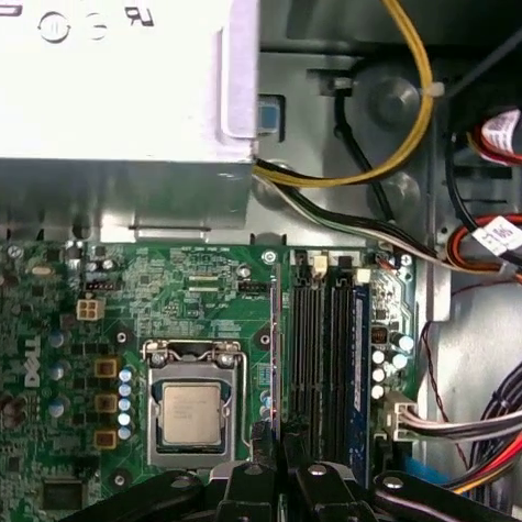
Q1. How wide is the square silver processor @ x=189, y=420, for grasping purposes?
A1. The real width of the square silver processor @ x=189, y=420 is roughly 30 mm.

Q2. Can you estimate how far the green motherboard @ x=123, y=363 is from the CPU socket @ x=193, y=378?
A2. The actual distance between the CPU socket @ x=193, y=378 and the green motherboard @ x=123, y=363 is close to 38 mm.

